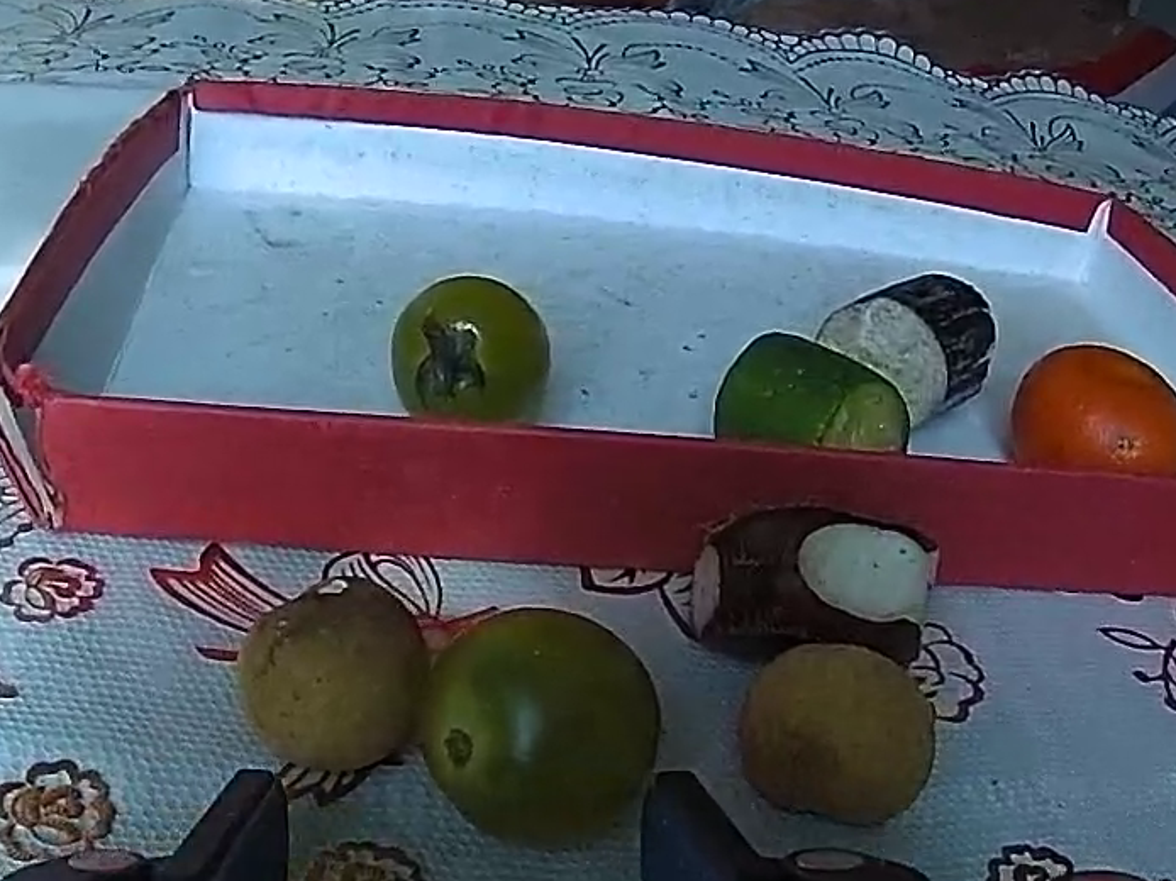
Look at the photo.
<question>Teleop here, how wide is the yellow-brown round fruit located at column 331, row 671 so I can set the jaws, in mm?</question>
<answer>27 millimeters.</answer>
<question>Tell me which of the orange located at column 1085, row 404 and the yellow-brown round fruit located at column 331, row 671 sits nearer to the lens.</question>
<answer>The yellow-brown round fruit.</answer>
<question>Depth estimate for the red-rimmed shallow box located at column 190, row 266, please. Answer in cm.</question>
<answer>32.5 centimeters.</answer>
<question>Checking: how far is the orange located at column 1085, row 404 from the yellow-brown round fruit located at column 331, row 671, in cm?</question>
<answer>18.4 centimeters.</answer>
